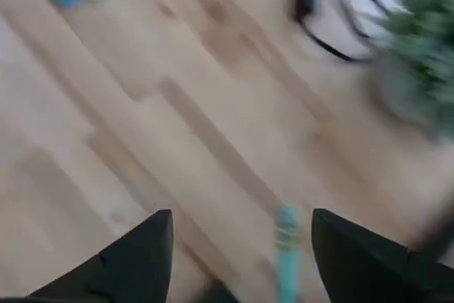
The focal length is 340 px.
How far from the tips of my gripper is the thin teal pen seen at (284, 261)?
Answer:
~21.5 cm
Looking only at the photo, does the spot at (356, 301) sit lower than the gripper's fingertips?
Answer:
yes
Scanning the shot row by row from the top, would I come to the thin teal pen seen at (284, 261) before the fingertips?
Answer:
no
